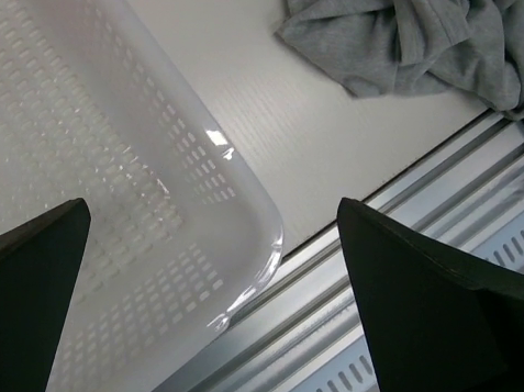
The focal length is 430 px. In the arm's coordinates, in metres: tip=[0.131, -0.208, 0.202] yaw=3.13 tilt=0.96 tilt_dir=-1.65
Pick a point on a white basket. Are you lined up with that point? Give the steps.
White basket: at (225, 152)
Where the gripper would land if it went straight down: (191, 198)
Gap right in the picture ≈ 0.016 m
Gap up in the picture ≈ 0.028 m
Picture right, in the arm's axes = (cos(yaw), sin(yaw)) = (cos(3.13), sin(3.13)) = (-1.000, 0.012)
Picture up, in the arm's axes = (-sin(yaw), cos(yaw)) = (-0.012, -1.000)
Move = gap right × picture right + gap up × picture up = 0.016 × (-1.000, 0.012) + 0.028 × (-0.012, -1.000) = (-0.016, -0.028) m
New position = tip + move = (0.131, -0.208) + (-0.016, -0.028) = (0.115, -0.236) m
Distance to move = √((-0.016)² + (-0.028)²) = 0.032 m
Lined up (within 0.02 m)? 0.032 ≥ 0.02, so no
